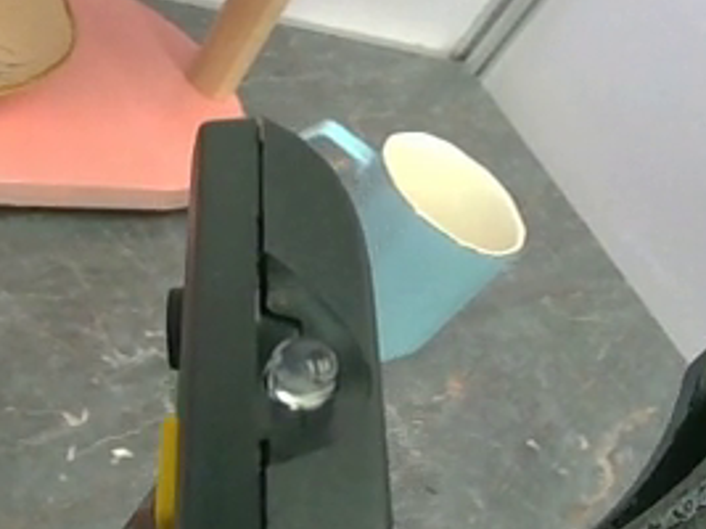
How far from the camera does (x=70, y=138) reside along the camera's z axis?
20.06 inches

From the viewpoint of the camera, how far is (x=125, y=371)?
18.22 inches

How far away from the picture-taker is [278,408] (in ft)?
0.225

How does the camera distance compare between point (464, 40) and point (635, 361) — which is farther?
point (464, 40)

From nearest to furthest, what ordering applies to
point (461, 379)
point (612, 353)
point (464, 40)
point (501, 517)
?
point (501, 517)
point (461, 379)
point (612, 353)
point (464, 40)

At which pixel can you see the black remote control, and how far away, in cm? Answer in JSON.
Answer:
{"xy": [271, 519], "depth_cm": 6.5}

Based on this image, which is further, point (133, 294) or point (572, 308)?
point (572, 308)

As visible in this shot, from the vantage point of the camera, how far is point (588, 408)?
668 mm

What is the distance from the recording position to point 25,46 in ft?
1.674

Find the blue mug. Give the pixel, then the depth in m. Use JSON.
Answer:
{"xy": [424, 228], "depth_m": 0.476}

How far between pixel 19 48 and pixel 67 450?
0.686 feet

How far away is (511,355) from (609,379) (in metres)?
0.089

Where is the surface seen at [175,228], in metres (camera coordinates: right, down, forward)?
(-0.095, -0.018, 0.554)

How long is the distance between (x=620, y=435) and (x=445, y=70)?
1.238ft

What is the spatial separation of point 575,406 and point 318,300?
0.607 metres

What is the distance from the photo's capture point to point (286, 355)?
70 mm

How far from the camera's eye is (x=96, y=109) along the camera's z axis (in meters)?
0.538

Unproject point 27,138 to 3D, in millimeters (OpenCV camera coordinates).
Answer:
(-155, -59, 491)

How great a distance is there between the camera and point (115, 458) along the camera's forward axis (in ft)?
1.394
